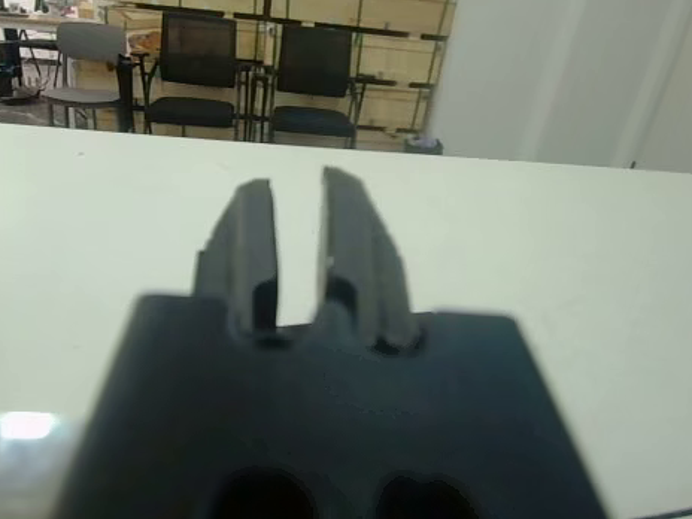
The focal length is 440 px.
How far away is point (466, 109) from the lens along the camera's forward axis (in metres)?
2.519

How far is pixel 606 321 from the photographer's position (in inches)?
13.37

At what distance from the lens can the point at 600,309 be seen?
0.352m

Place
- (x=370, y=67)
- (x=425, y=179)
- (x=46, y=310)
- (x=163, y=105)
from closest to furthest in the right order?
(x=46, y=310) < (x=425, y=179) < (x=163, y=105) < (x=370, y=67)

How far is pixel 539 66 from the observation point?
2.335 meters

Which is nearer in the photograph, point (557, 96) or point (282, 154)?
point (282, 154)

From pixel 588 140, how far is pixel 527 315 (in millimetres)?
2480

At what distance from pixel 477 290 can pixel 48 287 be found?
302mm

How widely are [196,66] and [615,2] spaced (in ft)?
6.789

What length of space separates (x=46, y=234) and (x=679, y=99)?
8.948 ft

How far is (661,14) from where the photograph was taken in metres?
2.159

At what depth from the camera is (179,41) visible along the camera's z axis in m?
2.090

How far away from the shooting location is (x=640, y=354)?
31.1 centimetres

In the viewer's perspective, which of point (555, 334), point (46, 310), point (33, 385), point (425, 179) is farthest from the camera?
point (425, 179)

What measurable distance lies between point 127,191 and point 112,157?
4.42 inches

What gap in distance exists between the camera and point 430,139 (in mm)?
2615

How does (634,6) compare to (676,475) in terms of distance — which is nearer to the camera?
(676,475)

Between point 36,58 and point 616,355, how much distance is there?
3498 millimetres

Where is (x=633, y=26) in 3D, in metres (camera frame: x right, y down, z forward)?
(1.382, -1.130, 2.181)

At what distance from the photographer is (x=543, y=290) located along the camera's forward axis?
36.5cm

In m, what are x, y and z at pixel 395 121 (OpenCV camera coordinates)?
(0.304, -0.842, 2.670)

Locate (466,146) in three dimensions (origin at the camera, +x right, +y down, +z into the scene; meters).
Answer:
(0.695, -0.659, 2.606)

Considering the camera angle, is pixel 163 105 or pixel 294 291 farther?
pixel 163 105
